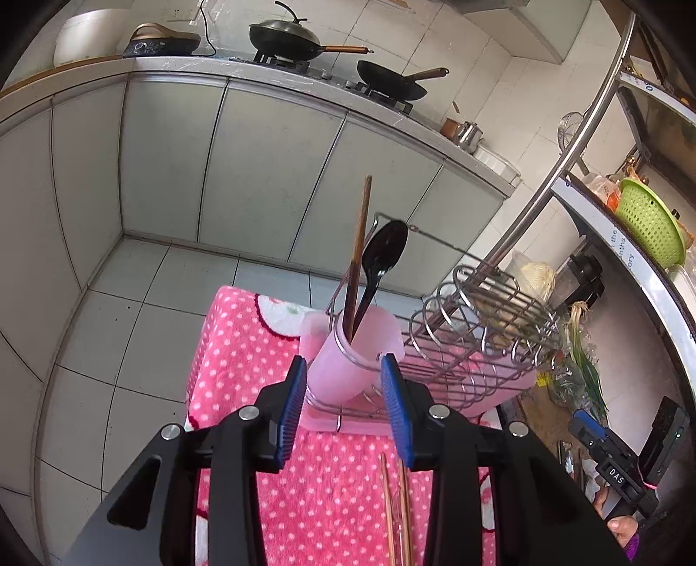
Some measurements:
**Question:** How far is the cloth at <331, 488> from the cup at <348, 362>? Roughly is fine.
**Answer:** I get 0.18 m.

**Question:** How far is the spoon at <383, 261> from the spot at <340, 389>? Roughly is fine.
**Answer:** I get 0.12 m.

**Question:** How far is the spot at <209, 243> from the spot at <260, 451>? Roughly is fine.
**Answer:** I get 1.12 m.

